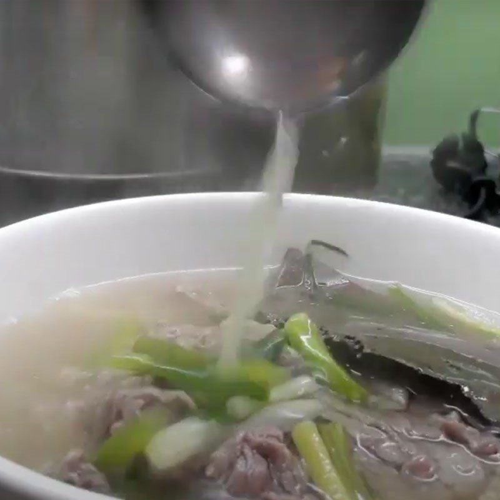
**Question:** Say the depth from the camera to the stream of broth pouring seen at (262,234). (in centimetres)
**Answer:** 40.5 cm

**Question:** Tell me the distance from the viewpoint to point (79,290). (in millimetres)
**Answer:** 422 mm

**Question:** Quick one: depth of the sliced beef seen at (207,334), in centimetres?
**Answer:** 39.3 cm

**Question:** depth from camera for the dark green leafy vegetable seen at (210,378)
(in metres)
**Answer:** 0.351 m

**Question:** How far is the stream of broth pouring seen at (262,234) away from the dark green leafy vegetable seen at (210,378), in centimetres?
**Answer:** 7.3 cm

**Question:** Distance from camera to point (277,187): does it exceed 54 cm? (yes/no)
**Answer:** no

